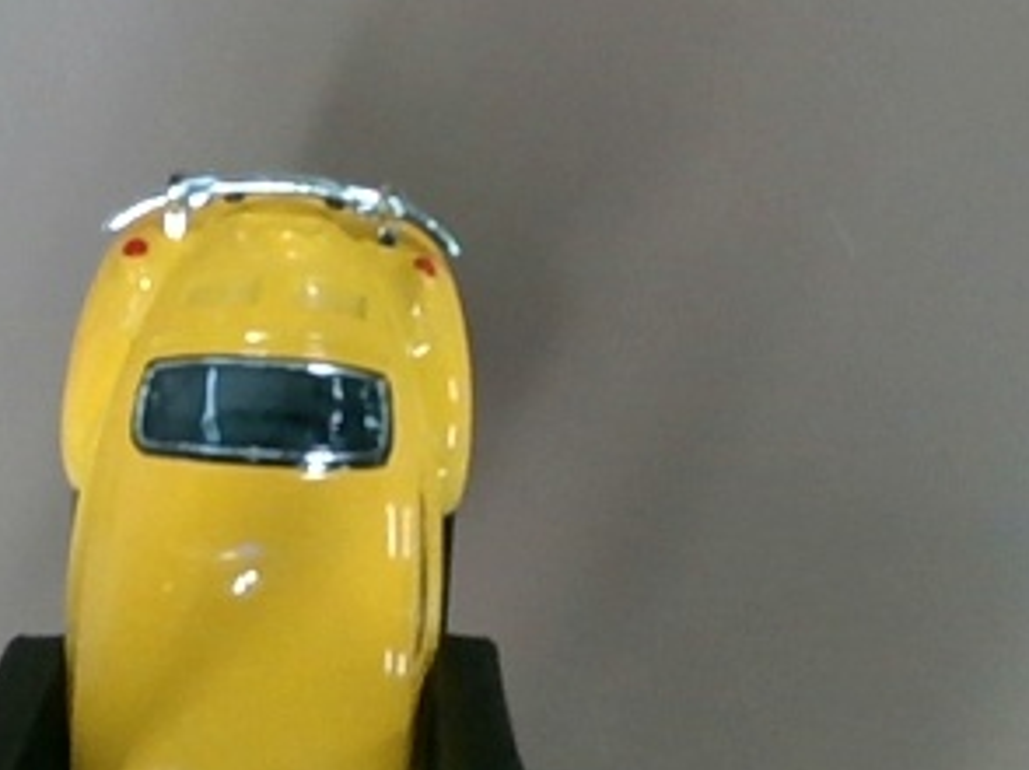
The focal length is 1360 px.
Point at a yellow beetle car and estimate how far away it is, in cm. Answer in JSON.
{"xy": [271, 344], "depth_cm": 13.9}
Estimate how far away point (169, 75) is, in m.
0.317
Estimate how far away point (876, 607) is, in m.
0.365
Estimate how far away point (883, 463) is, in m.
0.358
